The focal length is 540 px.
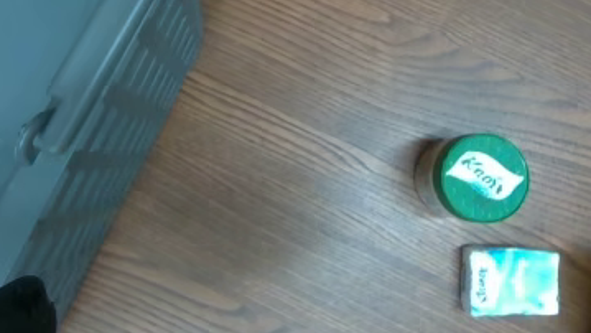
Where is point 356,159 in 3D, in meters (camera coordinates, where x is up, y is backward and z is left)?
(0.007, -0.469, -0.054)

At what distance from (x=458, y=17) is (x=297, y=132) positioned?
0.181 metres

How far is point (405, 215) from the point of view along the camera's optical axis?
46.8 cm

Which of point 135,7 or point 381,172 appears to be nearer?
point 135,7

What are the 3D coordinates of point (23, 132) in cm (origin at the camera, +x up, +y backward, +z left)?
(1.3, -20.3, 10.1)

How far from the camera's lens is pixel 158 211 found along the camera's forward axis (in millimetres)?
468

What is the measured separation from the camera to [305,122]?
0.470 meters

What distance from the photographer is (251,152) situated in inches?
18.47

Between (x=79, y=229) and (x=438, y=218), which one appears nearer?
(x=79, y=229)

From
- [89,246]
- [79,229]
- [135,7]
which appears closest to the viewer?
[135,7]

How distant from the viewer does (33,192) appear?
20.2 centimetres

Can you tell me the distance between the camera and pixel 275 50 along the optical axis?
47.1 cm

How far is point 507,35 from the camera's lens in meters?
0.472

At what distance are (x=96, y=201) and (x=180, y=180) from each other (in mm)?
121

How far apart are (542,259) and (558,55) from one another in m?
0.184

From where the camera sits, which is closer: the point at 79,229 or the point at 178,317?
the point at 79,229

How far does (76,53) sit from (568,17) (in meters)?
0.443

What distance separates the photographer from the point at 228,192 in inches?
18.44

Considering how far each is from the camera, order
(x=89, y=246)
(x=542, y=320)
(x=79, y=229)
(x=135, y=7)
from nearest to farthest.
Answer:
(x=135, y=7), (x=79, y=229), (x=89, y=246), (x=542, y=320)

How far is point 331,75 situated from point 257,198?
12.6 cm

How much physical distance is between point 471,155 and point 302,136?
0.491 feet

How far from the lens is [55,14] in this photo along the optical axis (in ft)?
1.464

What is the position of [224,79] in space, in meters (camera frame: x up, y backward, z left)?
(0.077, -0.471, 0.062)
